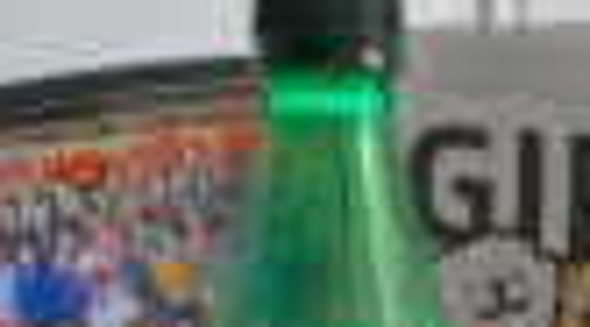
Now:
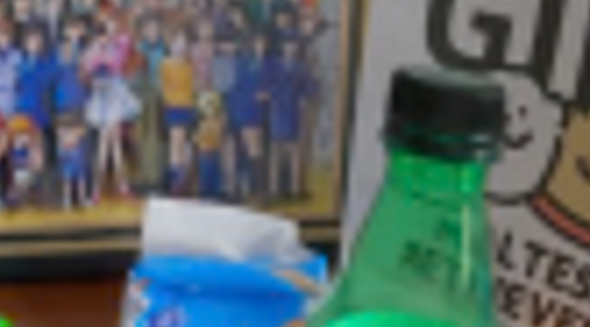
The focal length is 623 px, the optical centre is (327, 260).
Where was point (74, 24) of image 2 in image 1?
[65, 232]
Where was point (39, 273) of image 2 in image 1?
out of view
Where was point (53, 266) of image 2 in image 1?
out of view
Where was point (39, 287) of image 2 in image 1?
out of view
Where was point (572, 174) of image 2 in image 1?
out of view
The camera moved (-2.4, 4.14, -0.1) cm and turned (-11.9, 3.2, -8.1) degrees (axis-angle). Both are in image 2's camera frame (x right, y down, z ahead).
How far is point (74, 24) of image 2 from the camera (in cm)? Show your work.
In image 1: (65, 232)
Lens distortion: too large to triangulate
Depth by eye ~ 46.6 cm
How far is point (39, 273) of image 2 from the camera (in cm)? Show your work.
In image 1: out of view, so can't triangulate
Depth by eye ~ 51.0 cm
